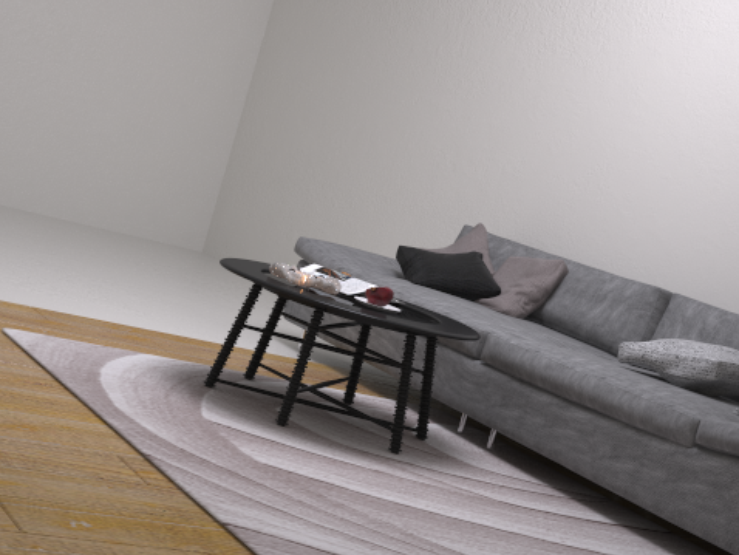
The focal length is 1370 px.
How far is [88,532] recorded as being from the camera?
9.37ft

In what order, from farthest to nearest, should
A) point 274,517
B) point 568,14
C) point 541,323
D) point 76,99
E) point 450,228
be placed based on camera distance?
1. point 76,99
2. point 450,228
3. point 568,14
4. point 541,323
5. point 274,517

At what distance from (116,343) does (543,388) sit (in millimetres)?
1569

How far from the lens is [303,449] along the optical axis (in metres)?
4.21

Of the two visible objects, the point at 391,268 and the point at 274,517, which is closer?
the point at 274,517

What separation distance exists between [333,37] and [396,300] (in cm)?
412

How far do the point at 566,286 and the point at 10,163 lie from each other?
4.40 meters

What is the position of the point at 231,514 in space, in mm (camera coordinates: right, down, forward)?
(-328, 556, 3271)

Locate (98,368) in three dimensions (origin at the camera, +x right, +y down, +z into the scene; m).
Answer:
(-0.89, 0.30, 4.48)

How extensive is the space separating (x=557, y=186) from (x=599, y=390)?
2.31 metres

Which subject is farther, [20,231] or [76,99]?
[76,99]

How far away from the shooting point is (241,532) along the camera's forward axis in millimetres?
3151

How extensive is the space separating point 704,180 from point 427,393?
1841 millimetres

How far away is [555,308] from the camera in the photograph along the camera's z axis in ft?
19.7

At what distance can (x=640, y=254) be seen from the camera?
6226 millimetres

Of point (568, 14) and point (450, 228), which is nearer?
point (568, 14)

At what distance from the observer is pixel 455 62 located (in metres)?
7.68

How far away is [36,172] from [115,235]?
2.22 feet

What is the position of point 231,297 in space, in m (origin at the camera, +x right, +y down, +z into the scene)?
(-0.77, 0.11, 7.62)

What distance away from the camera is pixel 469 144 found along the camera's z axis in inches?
292

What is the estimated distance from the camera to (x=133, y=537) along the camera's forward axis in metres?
2.91

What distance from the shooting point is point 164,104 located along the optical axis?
940 cm

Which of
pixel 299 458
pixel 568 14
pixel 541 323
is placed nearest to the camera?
pixel 299 458
